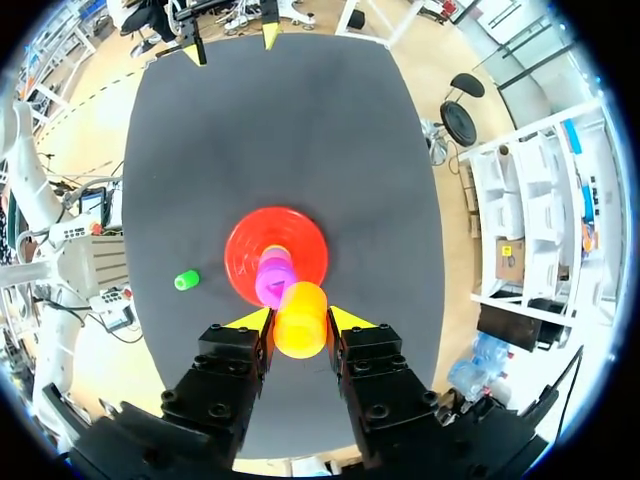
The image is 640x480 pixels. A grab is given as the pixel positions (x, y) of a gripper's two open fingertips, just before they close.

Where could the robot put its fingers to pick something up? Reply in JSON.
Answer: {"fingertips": [[183, 266], [195, 291]]}

